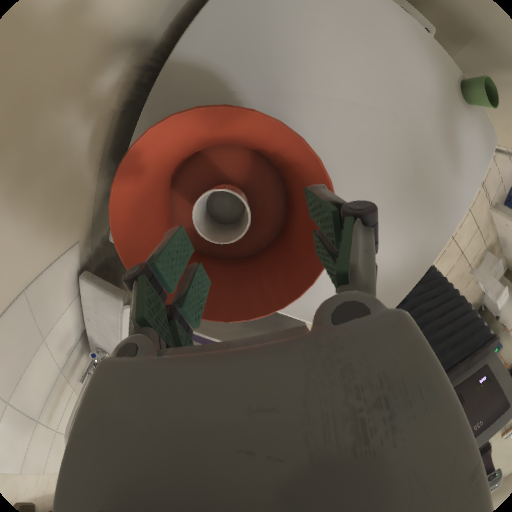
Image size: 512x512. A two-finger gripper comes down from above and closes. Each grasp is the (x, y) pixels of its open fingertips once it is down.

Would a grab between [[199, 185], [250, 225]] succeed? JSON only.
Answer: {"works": true}

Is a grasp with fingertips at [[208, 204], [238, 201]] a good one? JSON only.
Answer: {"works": false, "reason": "too_narrow"}

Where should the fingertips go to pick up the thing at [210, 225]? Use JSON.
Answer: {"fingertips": [[196, 192], [255, 217]]}

